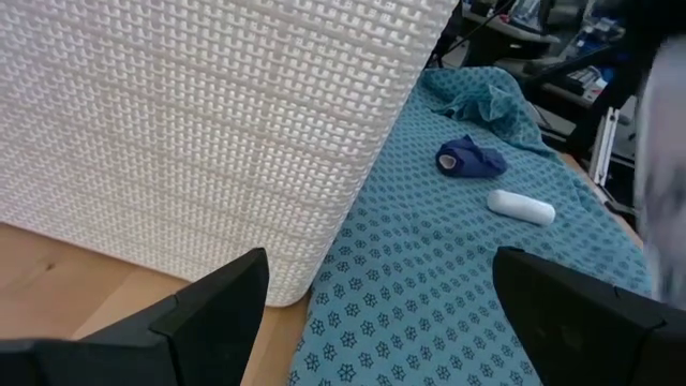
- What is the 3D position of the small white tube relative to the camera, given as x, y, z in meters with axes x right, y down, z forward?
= 0.196, 0.010, 0.398
